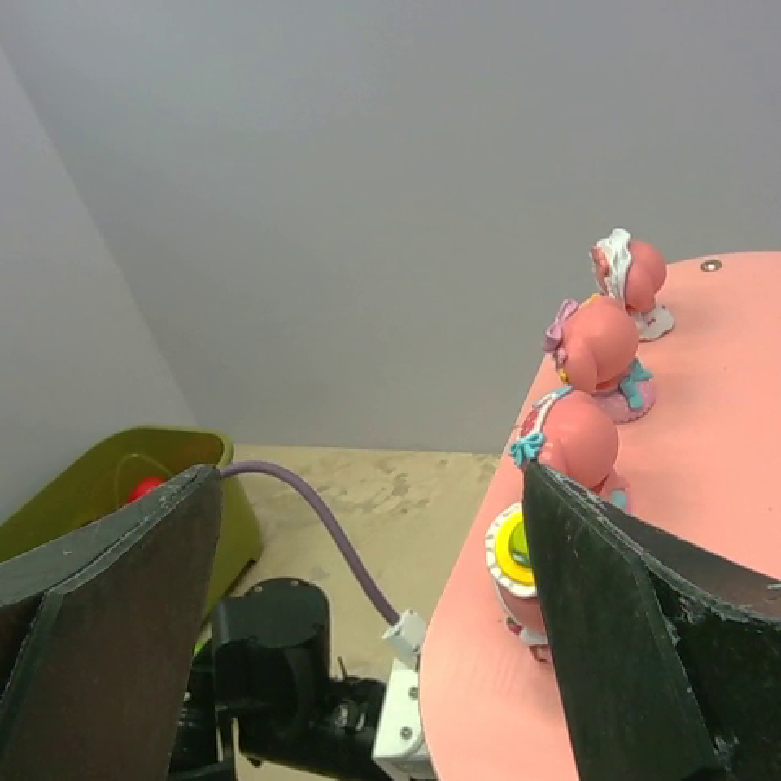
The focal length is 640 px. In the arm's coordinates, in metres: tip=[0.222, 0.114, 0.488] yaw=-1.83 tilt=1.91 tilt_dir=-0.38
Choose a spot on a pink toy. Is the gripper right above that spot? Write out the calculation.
Pink toy: pixel (630, 269)
Spot straight below the gripper: (483, 761)
Gap right in the image: about 0.128 m
Gap up in the image: about 0.213 m
Image right, in the arm's axes = (cos(yaw), sin(yaw)) = (cos(-1.83), sin(-1.83)) = (-0.256, -0.967)
Image up, in the arm's axes = (-sin(yaw), cos(yaw)) = (0.967, -0.256)
Move = gap right * image right + gap up * image up = 0.128 * (-0.256, -0.967) + 0.213 * (0.967, -0.256) = (0.173, -0.178) m
Target = tip + move = (0.222, 0.114) + (0.173, -0.178) = (0.395, -0.064) m
Distance to move = sqrt(0.173^2 + (-0.178)^2) = 0.248 m
Lined up (within 0.02 m)? 0.248 >= 0.02, so no
